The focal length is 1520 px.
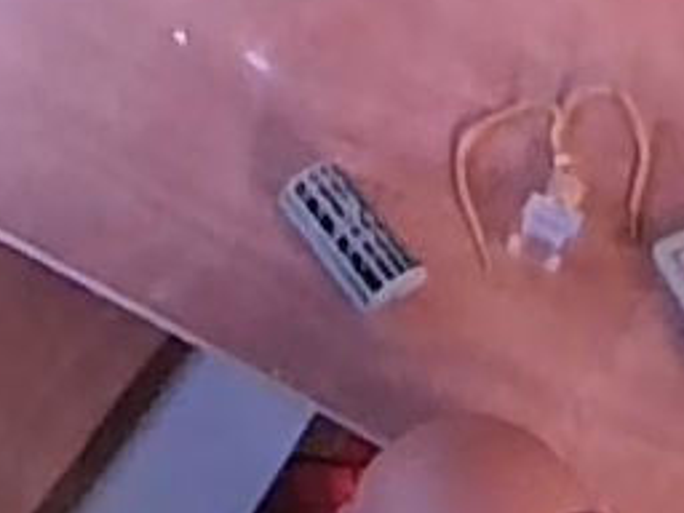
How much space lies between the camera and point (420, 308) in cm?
83.9

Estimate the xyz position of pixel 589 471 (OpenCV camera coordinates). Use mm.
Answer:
(128, 111, 793)

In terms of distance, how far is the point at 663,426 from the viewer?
2.642 feet

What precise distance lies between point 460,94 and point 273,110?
0.111 m

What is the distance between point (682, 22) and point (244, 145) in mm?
283

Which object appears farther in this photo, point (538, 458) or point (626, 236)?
point (626, 236)

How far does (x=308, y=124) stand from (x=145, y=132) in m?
0.095

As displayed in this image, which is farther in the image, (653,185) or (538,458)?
(653,185)

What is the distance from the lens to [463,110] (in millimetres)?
890

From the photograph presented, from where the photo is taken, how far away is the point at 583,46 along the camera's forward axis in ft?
3.023

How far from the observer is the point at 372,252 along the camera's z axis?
2.694ft

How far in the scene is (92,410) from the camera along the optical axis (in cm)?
91.2

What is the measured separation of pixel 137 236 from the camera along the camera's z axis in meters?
0.838

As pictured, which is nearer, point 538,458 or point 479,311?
point 538,458

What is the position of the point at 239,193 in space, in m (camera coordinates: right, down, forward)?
(-0.058, -0.036, 0.856)

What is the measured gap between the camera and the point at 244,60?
0.892 m

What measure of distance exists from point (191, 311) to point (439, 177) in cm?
16.3

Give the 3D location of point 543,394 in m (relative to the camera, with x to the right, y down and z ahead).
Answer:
(0.107, 0.073, 0.816)

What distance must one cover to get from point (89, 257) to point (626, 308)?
0.296 metres

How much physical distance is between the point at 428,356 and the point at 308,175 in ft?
0.393

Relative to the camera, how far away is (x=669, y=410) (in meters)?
0.810
